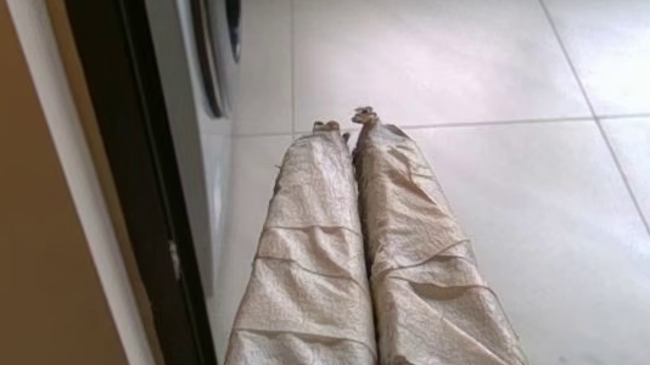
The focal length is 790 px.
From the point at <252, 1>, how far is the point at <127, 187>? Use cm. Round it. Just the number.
145
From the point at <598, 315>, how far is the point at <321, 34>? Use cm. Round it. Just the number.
97
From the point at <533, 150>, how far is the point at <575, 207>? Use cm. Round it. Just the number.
17
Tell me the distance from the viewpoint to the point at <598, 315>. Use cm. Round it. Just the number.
126
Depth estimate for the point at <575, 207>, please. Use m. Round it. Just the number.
1.45
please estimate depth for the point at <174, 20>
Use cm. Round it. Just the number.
95
